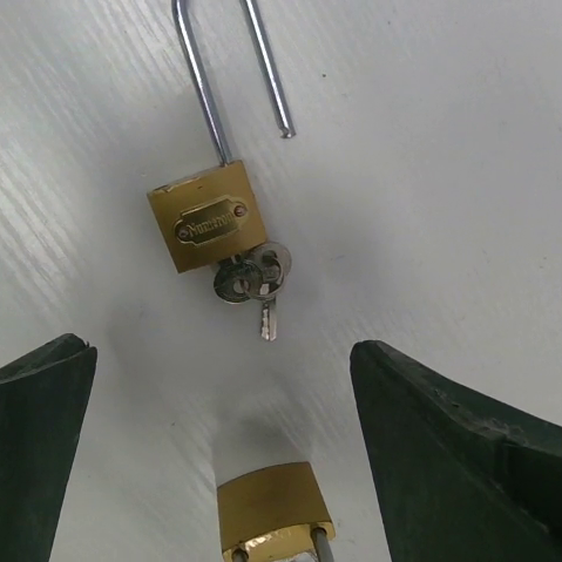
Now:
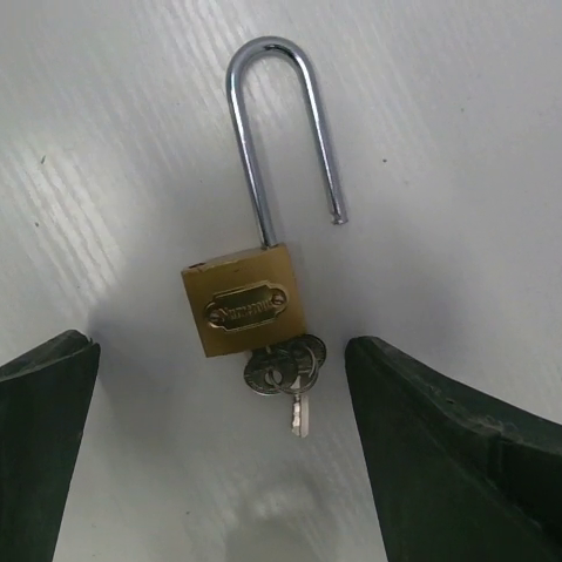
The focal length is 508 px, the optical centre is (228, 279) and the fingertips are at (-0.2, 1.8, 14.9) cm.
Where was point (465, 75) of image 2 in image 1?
out of view
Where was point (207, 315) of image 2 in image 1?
[176, 232]
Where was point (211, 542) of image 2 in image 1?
[198, 447]
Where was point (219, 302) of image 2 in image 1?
[186, 218]
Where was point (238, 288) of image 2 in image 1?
[202, 203]
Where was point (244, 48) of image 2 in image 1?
out of view
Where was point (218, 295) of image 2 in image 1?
[184, 212]
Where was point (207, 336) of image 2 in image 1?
[177, 252]
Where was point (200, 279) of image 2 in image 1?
[166, 199]
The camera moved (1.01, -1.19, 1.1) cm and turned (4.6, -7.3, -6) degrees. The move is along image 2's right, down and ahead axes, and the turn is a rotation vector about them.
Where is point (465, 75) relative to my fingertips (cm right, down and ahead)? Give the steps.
Match in image 1: out of view, so can't triangulate
Depth by eye ≈ 13.0 cm
Right of the camera = (x − centre x) × depth / focal length = (465 − 228) × 13.0 / 508 = 6.1 cm
Down from the camera = (y − centre y) × depth / focal length = (75 − 279) × 13.0 / 508 = -5.2 cm
From the fingertips = (right, down, depth) − fingertips = (6.1, -5.2, 13.0) − (-0.2, 1.8, 14.9) = (6.3, -7.0, -1.9) cm
Between the fingers? no
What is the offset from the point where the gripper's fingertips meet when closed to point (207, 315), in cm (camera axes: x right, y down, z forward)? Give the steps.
Match in image 1: (176, 232)
Lens distortion: small
Corrected for the turn = (176, 232) rotated by (-4.6, 7.3, 6) degrees = (244, 271)
Shift in y = 271 − 315 = -44 px
Pixels from centre = 271 − 279 = -8 px
Depth = (focal length × move down − pixels from centre × move ahead) / shift = (508 × (-1.19) − (-8) × 1.1) / (-44) = (-604.52 − (-8.8)) / (-44) = -595.72 / (-44) = 13.5 cm
Right of the camera = (x − centre x) × depth / focal length = (207 − 228) × 13.5 / 508 = -0.6 cm
Down from the camera = (y − centre y) × depth / focal length = (315 − 279) × 13.5 / 508 = 1.0 cm
From the fingertips = (right, down, depth) − fingertips = (-0.6, 1.0, 13.5) − (-0.2, 1.8, 14.9) = (-0.4, -0.8, -1.4) cm
Between the fingers? maybe
